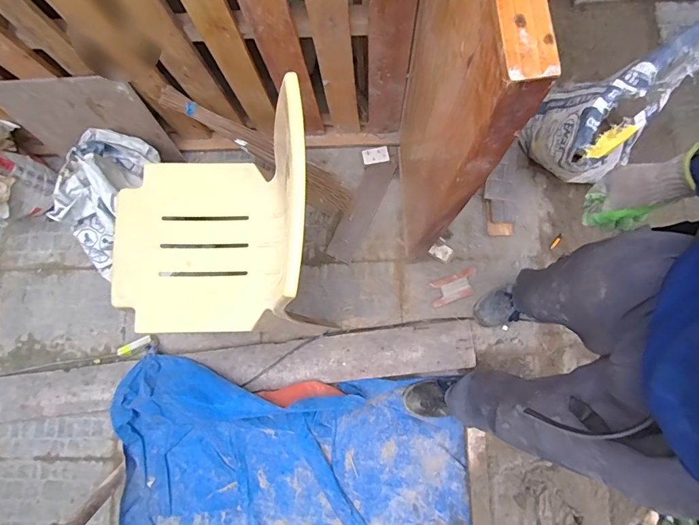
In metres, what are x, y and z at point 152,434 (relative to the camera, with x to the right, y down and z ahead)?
(-0.588, 0.513, 1.219)

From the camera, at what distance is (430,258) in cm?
130.6

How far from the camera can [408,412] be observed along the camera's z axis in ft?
4.022

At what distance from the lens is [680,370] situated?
13.38 inches

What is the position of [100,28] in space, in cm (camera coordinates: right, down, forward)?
(-53.0, -50.0, 87.0)

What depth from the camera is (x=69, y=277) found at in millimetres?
1307

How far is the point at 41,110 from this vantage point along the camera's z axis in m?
1.106

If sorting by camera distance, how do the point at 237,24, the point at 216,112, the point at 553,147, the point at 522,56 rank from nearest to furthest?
the point at 522,56
the point at 237,24
the point at 553,147
the point at 216,112

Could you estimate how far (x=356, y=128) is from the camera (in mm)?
1325

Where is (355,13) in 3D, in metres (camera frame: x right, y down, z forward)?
(0.014, -0.535, 0.878)

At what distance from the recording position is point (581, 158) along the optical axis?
0.939 metres

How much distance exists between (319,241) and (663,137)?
1.164m

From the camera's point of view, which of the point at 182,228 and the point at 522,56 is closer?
the point at 522,56

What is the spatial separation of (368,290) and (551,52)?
97.5 centimetres

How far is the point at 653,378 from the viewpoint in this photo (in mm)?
385

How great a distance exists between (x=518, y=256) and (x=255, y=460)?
1024mm

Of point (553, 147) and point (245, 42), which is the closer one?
point (245, 42)

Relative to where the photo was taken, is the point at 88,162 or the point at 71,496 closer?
the point at 88,162

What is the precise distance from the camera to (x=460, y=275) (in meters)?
1.281

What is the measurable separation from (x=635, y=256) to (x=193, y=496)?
1287 mm

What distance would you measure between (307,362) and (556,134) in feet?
3.039

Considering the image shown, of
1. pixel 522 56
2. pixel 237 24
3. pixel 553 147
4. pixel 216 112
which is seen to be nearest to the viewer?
pixel 522 56

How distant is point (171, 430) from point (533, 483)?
105.3cm
